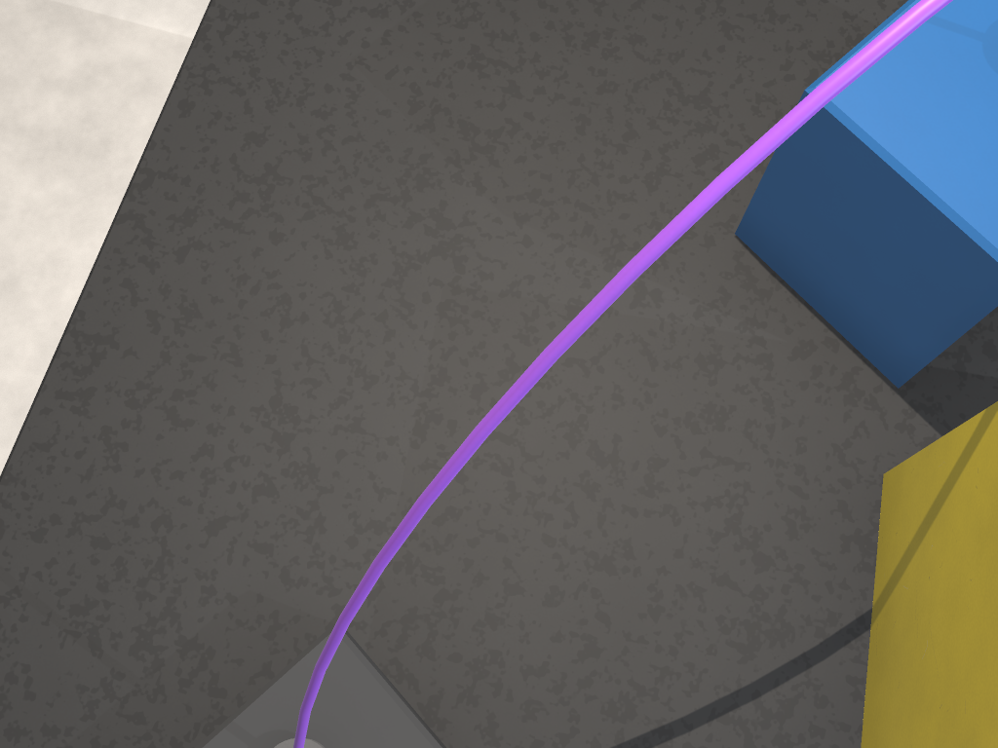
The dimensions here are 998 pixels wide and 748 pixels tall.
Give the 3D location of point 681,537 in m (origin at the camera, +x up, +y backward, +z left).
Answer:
(-0.061, -0.422, -0.069)

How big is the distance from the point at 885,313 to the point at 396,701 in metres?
0.221

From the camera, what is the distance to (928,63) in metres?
0.353

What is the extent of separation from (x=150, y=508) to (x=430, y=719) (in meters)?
0.132

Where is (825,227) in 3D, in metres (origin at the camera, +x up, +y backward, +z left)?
(0.052, -0.399, -0.116)

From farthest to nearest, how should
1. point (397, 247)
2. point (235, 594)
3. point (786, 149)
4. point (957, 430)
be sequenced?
point (397, 247) → point (235, 594) → point (786, 149) → point (957, 430)

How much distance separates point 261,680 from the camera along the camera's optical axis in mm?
407

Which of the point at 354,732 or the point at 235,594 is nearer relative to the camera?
the point at 354,732

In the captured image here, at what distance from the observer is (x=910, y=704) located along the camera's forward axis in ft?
1.176

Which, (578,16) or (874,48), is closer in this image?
(874,48)

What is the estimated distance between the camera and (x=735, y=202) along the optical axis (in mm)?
463

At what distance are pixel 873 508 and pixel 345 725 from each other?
210 mm

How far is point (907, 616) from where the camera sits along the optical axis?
1.231 feet

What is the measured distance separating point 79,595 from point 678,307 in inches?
10.00

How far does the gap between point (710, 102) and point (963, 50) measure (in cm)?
13.5

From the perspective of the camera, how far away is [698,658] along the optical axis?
40.9 centimetres

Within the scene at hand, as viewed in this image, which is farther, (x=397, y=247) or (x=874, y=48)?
(x=397, y=247)

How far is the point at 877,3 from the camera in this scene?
491 millimetres

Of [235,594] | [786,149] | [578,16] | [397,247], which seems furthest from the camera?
[578,16]

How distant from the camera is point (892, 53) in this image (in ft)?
1.162

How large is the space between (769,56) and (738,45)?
0.046 feet

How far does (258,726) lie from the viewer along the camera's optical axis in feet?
1.236

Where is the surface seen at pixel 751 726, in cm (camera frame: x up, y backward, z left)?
(-12.6, -40.2, -9.1)
